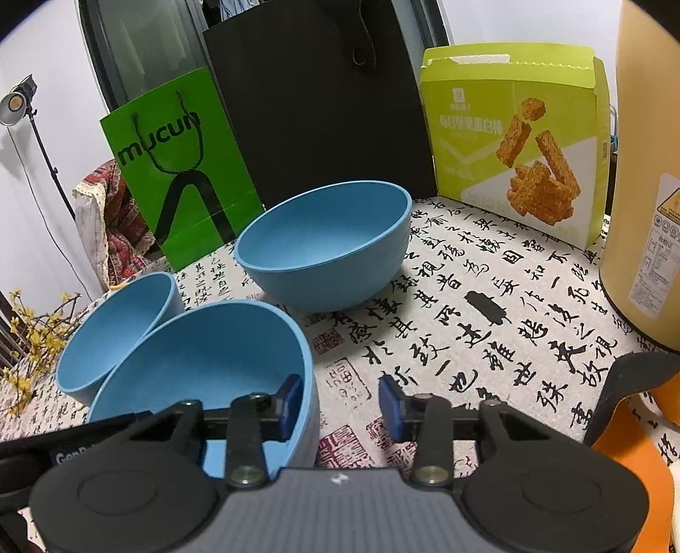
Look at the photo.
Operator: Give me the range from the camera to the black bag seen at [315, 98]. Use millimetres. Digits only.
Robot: 333
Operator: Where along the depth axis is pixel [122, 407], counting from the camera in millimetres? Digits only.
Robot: 163
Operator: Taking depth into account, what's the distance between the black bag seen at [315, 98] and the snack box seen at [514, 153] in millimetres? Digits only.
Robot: 245
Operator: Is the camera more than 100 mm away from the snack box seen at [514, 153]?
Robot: Yes
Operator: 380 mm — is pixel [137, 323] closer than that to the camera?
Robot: Yes
